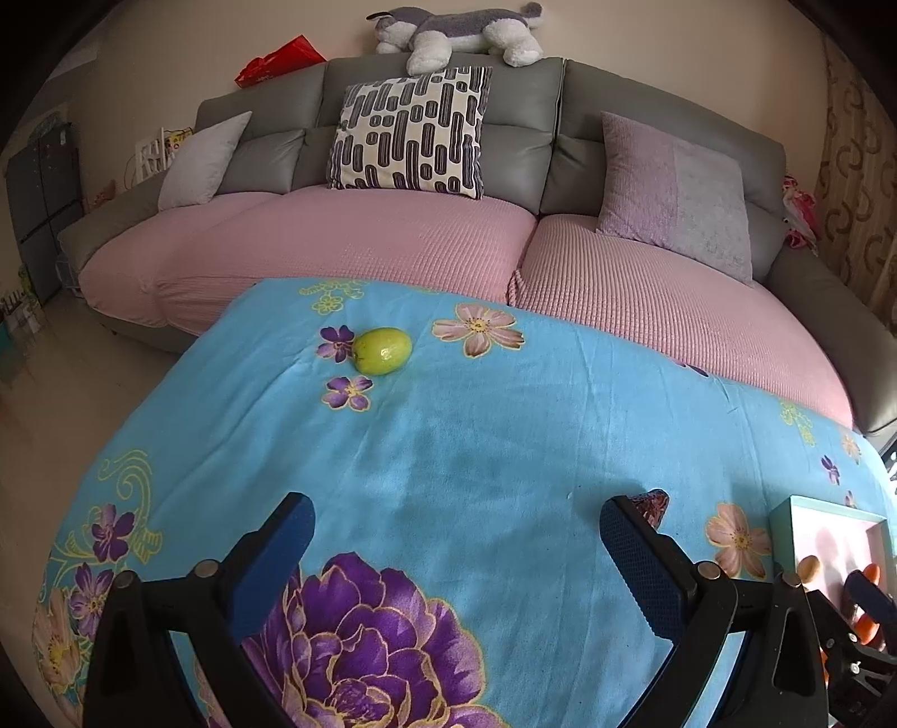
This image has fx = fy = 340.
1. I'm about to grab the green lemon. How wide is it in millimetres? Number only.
49
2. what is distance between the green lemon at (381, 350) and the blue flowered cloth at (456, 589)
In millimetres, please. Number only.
185
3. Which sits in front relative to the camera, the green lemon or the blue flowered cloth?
blue flowered cloth
